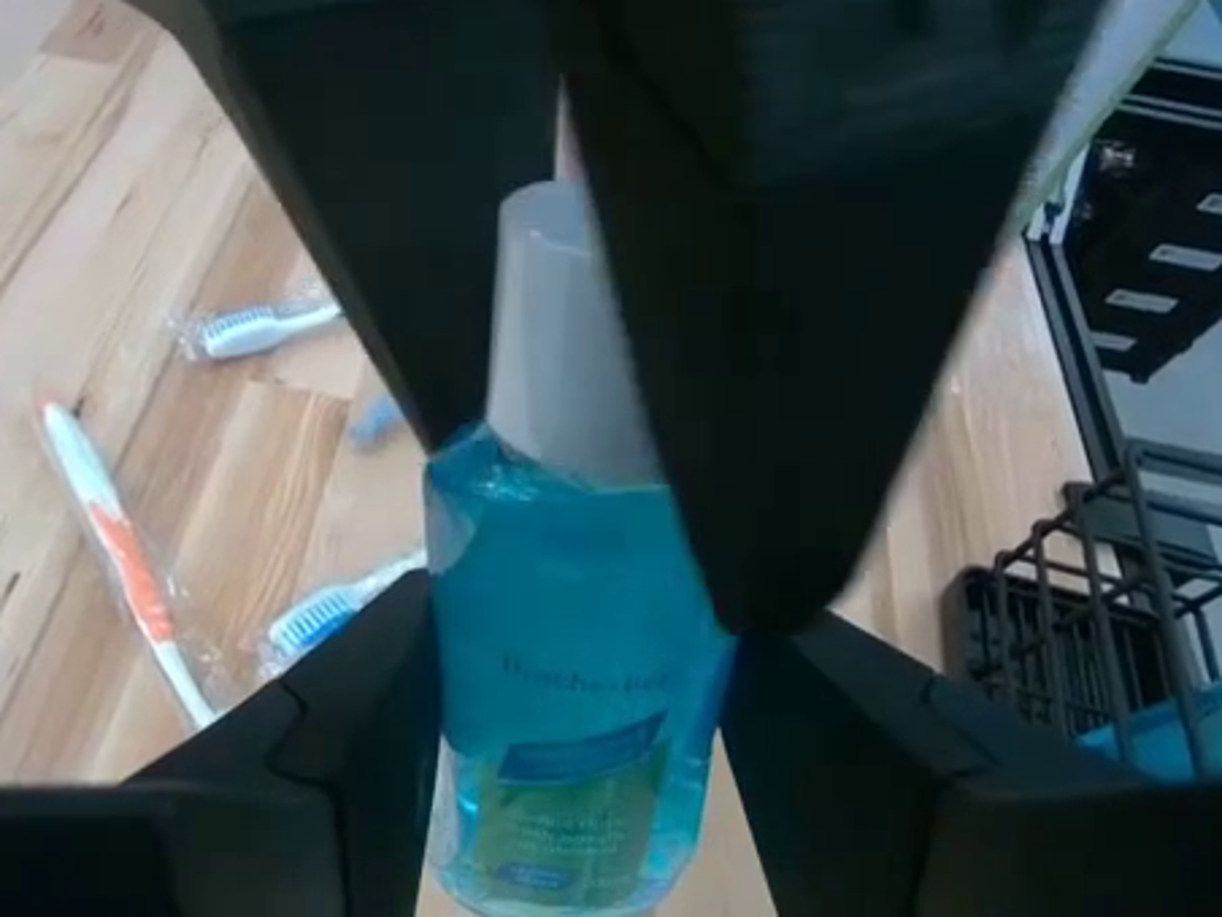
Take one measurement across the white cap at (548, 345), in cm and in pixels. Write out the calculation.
Physical size ≈ 2.4 cm
Endpoints: (511, 198), (581, 476)
Apparent size = √((581 − 511)² + (476 − 198)²) = 287 px
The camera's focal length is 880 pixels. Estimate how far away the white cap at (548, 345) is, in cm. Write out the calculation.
Distance from the camera = focal length × physical size ÷ apparent size = 880 × 2.4 ÷ 287 = 7.4 cm
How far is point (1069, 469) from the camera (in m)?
0.378
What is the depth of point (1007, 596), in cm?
31.9
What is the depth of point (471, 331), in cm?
9.3
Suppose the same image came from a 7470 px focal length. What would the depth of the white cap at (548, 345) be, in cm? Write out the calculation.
Distance from the camera = focal length × physical size ÷ apparent size = 7470 × 2.4 ÷ 287 = 62.5 cm
